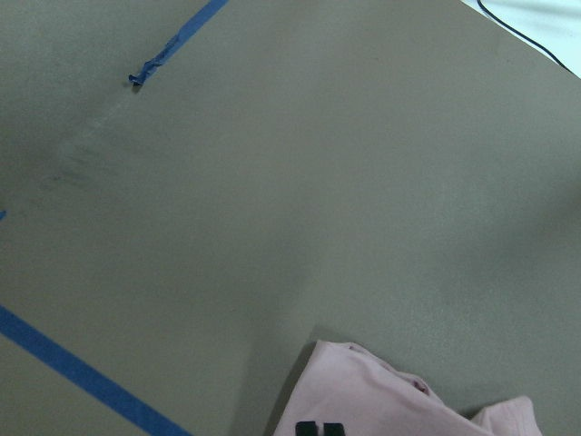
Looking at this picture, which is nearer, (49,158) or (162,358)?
(162,358)

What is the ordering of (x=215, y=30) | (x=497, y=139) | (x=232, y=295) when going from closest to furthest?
1. (x=232, y=295)
2. (x=215, y=30)
3. (x=497, y=139)

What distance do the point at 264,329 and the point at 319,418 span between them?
0.054m

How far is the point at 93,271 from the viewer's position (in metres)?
0.227

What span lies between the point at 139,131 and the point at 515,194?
26.7 cm

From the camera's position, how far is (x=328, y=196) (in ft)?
0.905

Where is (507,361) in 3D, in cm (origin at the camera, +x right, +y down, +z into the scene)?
(13.5, 8.8, 26.3)

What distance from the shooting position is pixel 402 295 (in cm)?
26.3

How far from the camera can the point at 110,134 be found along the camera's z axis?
0.842 feet

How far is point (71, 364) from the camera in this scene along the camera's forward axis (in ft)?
0.685

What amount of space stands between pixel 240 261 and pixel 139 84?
134mm

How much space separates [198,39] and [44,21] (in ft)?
0.322

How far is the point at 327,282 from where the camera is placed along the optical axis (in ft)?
0.835

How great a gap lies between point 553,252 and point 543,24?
1.342ft

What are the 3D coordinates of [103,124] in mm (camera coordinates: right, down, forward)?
(-114, -58, 258)

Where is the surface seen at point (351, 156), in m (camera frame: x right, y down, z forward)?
(0.042, -0.044, 0.291)

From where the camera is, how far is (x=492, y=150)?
323 mm

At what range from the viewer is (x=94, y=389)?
0.207m

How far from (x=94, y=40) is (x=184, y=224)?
141mm

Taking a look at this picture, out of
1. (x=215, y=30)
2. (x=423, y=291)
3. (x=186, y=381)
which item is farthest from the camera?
(x=215, y=30)

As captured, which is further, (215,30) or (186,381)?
(215,30)

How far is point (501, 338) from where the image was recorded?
26.8cm

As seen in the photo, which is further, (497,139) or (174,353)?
(497,139)
